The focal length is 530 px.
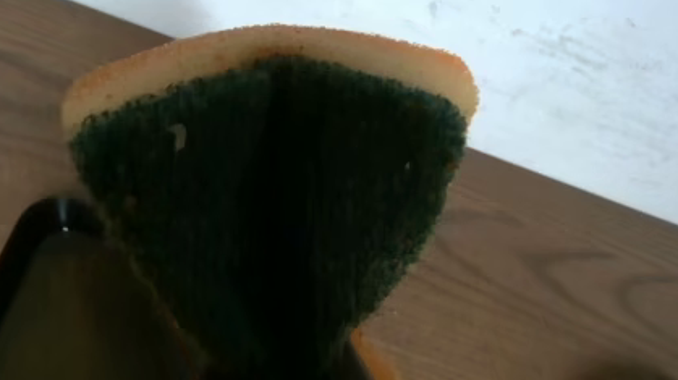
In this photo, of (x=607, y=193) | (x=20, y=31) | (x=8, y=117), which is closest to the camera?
(x=8, y=117)

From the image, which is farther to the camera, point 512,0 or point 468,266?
point 468,266

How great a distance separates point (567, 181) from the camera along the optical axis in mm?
568

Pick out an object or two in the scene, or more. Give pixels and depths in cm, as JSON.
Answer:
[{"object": "sponge", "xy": [274, 186], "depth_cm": 6.6}]

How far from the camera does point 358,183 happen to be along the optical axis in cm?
6.6

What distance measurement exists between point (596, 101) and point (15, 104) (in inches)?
18.65

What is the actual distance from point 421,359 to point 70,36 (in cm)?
38.9

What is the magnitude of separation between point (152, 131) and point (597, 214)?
58.1 cm

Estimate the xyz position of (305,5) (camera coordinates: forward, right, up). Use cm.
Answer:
(41.4, -2.8, 14.9)

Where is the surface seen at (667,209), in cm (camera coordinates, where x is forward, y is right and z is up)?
(58.8, 34.2, -1.9)

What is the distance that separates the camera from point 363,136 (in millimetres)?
64

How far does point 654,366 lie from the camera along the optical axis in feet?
1.652

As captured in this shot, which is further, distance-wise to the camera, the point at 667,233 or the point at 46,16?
the point at 667,233

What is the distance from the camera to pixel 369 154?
0.065m

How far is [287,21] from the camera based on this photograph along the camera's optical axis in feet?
1.413

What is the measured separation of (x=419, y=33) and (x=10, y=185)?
12.97 inches

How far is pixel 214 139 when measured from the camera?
61 mm

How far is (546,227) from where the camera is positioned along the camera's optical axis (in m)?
0.530
